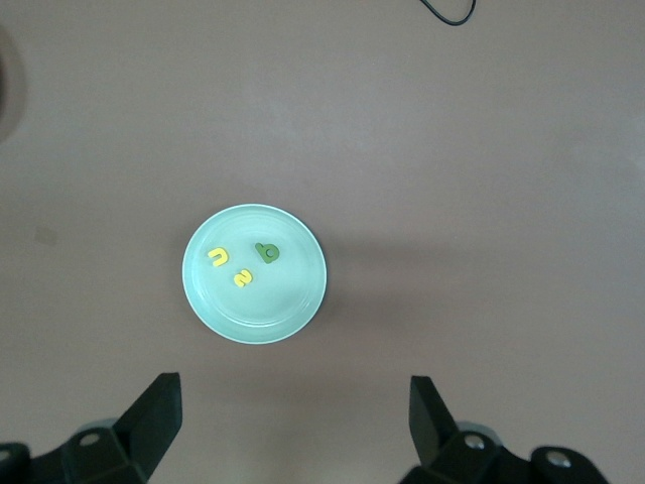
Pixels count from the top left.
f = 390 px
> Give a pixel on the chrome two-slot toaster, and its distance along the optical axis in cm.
I can't tell, because I don't see any chrome two-slot toaster.
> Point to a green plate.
255,273
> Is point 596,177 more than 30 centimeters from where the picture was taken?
yep
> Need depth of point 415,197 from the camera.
The depth is 54.3 centimeters.
